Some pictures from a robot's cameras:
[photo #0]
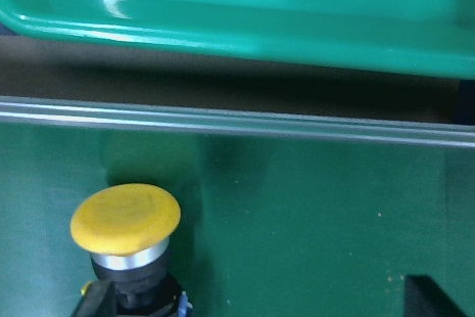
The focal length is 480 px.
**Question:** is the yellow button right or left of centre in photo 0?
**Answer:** Left

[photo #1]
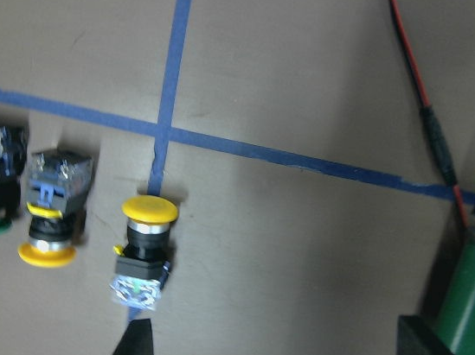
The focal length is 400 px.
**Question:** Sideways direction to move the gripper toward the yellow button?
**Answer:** Left

